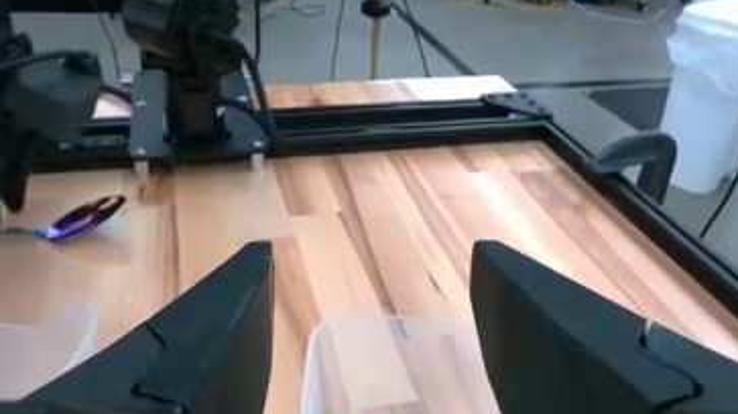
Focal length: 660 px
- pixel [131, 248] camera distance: 52 centimeters.
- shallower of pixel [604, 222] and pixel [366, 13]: Pixel [604, 222].
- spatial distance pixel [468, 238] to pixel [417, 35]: 310 centimeters.
